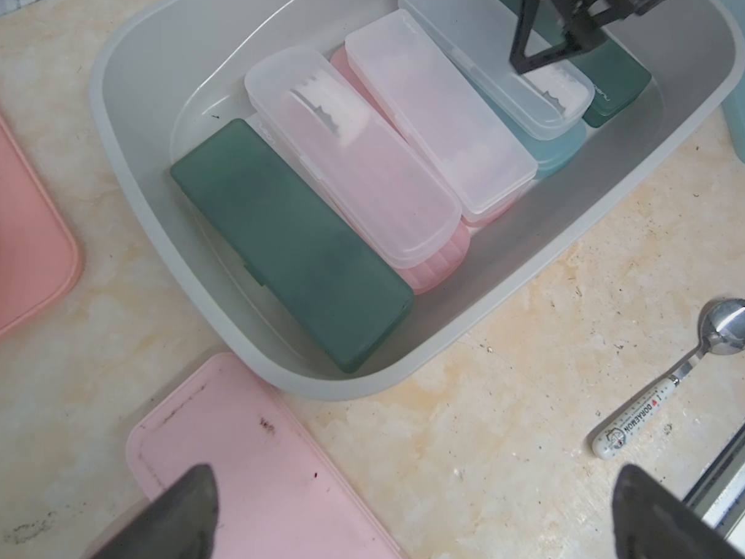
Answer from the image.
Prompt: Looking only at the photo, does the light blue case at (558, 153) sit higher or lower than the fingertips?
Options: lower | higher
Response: higher

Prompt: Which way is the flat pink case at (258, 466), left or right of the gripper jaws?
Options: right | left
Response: left

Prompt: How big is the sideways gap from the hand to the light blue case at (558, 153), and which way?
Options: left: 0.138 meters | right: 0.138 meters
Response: right: 0.138 meters

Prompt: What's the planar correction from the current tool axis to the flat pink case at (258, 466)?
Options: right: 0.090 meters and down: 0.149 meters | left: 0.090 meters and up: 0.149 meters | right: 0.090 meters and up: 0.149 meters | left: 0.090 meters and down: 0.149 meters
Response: left: 0.090 meters and down: 0.149 meters

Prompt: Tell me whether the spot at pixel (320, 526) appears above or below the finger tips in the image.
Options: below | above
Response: below

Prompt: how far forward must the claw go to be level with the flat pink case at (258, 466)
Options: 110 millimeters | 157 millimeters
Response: 110 millimeters

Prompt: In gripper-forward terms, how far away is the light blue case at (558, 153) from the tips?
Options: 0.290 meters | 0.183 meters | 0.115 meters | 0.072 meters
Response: 0.290 meters

